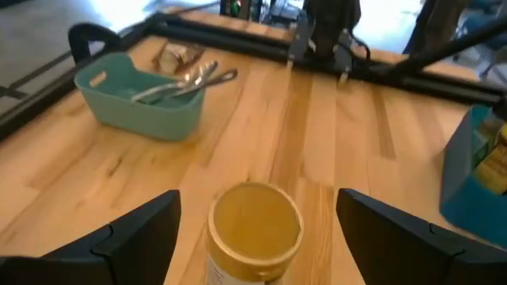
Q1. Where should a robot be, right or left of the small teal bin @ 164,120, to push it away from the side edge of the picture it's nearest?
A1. left

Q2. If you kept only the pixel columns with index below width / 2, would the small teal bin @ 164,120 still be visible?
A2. yes

